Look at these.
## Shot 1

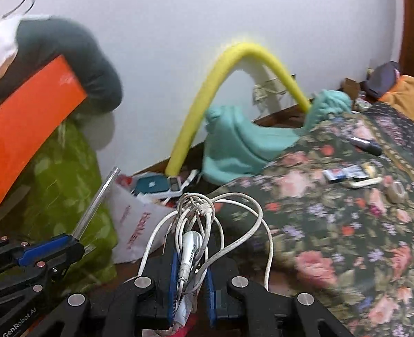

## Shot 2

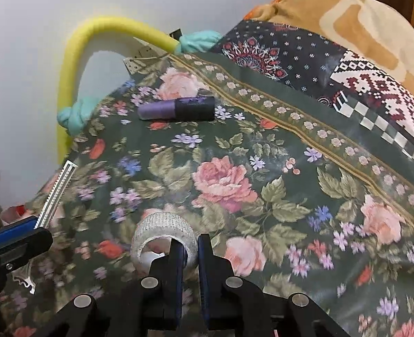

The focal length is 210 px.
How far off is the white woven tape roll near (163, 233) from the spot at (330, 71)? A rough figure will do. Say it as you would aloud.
Ten inches
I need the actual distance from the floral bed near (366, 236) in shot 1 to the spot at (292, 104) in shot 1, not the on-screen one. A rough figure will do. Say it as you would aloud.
Forty-three inches
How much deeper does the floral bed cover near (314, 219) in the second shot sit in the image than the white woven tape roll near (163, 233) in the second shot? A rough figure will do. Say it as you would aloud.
Two inches
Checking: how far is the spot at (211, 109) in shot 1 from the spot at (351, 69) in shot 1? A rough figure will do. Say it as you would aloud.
Fifty-six inches
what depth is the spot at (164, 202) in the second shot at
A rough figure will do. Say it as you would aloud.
Seven inches
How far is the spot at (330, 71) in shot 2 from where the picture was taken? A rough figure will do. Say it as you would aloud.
Nine inches
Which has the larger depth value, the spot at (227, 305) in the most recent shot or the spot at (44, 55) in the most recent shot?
The spot at (44, 55) in the most recent shot
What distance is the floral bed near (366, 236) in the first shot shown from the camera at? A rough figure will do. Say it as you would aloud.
Nine inches
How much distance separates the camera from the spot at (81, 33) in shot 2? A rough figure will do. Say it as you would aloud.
Twenty inches
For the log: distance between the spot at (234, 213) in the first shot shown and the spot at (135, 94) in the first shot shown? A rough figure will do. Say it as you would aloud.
Twenty-four inches
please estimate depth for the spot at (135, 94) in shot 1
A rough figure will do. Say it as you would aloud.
Twenty-eight inches
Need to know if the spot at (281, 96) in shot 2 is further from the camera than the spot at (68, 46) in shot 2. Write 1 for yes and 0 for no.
0
